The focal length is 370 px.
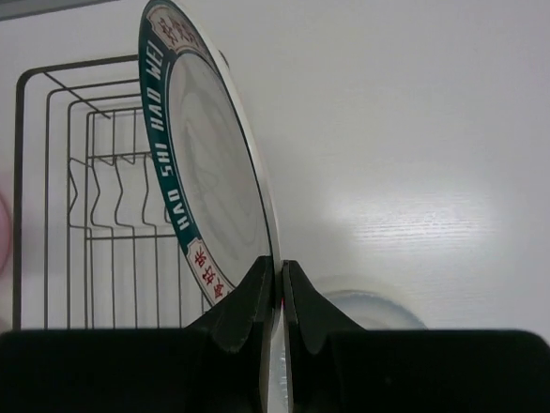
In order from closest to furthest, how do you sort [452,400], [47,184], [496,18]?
[452,400] → [496,18] → [47,184]

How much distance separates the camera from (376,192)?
1.477 feet

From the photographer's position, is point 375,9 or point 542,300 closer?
point 542,300

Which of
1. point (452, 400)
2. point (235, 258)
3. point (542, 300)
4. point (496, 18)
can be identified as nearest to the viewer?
point (452, 400)

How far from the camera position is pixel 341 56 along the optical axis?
1.539ft

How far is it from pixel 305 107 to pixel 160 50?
290 mm

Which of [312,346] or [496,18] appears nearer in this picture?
[312,346]

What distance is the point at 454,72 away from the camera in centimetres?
44.5

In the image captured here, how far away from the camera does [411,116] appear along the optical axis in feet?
1.476

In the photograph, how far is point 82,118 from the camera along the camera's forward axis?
1.718ft

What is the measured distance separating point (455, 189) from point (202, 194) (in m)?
0.335

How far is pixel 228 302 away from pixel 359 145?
393 mm

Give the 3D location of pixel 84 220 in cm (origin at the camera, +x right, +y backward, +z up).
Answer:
(-26.3, -51.0, -1.9)

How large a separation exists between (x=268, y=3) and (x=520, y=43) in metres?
0.316

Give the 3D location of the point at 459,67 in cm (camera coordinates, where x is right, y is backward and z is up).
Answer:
(22.5, -44.5, 17.0)

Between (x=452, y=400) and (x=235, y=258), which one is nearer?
(x=452, y=400)

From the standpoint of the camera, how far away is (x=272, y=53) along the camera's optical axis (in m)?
0.484

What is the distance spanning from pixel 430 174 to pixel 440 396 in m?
0.451

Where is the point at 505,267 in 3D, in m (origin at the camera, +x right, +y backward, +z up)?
(0.268, -0.421, -0.070)

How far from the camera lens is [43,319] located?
0.513 m

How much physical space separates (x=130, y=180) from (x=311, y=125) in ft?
0.828

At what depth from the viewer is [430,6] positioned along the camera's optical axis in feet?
1.495

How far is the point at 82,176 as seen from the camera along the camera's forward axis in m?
0.517
